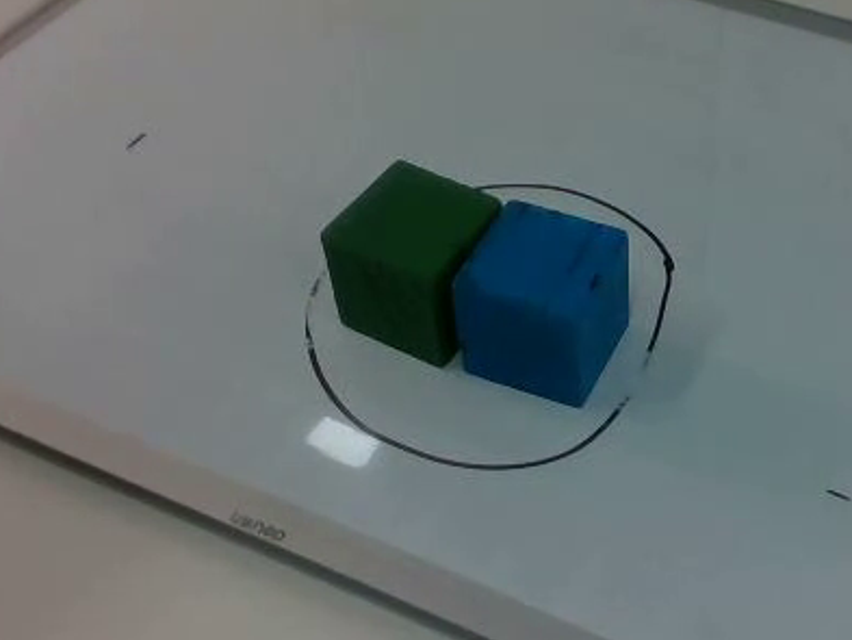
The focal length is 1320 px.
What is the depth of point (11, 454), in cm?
48.7
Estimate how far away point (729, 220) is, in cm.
56.8
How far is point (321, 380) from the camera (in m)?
0.507
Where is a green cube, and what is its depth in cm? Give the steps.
Pixel: (408, 257)
Edges: (371, 338), (436, 175)
Size in pixels = sqrt((436 - 371)^2 + (338 - 175)^2) = 175 px
True size: about 6.7 cm
Depth = focal length * true size / size in pixels = 1320 * 6.7 / 175 = 50.5 cm
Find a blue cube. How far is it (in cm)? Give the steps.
Pixel: (545, 302)
Edges: (513, 386), (570, 215)
Size in pixels = sqrt((570 - 513)^2 + (386 - 215)^2) = 180 px
True size: about 6.7 cm
Depth = focal length * true size / size in pixels = 1320 * 6.7 / 180 = 49.1 cm
